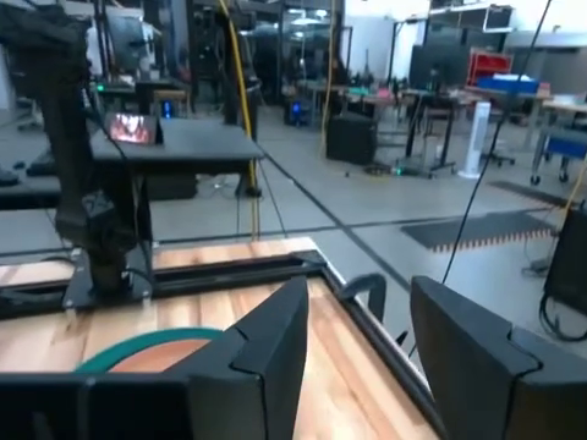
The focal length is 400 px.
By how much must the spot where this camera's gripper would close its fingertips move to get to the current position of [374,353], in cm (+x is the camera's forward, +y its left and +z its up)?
(45.3, -9.8, -17.5)

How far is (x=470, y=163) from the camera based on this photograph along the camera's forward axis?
4355 mm

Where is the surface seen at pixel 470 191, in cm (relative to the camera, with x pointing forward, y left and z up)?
(391.6, -182.3, 29.6)

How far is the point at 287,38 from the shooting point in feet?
18.242

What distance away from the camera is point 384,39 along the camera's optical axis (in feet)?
16.761

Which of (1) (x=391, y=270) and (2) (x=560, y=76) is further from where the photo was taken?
(2) (x=560, y=76)

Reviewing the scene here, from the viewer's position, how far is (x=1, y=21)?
451 millimetres

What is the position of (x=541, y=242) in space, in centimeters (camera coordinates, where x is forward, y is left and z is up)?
(282.5, -187.9, -17.2)

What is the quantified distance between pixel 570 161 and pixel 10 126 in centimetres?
638.4

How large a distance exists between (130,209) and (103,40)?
10.297 ft

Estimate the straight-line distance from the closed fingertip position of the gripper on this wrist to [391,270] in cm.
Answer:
235.4

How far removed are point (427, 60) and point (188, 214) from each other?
277.3 cm

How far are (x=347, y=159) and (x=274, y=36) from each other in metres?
2.336

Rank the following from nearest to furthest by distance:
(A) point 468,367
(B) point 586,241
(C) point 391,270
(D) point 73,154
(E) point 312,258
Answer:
(A) point 468,367
(D) point 73,154
(E) point 312,258
(B) point 586,241
(C) point 391,270

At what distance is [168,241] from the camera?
2569mm

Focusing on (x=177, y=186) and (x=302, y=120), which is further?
(x=302, y=120)

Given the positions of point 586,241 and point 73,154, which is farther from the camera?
point 586,241

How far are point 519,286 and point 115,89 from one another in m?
3.223

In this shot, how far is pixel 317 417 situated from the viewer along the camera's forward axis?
458 millimetres

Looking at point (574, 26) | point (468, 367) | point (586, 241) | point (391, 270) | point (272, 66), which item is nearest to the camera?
point (468, 367)

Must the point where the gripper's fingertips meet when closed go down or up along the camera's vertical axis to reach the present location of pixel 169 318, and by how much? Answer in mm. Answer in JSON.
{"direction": "down", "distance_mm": 132}

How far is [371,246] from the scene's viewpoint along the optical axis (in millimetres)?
2677

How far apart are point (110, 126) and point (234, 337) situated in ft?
3.713

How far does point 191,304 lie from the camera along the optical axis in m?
0.658

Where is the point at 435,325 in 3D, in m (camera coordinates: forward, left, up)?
(0.085, -0.032, -0.023)

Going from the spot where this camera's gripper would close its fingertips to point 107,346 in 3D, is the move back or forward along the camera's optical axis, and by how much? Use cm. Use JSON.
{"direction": "forward", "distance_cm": 45.2}

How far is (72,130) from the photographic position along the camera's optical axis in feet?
1.804
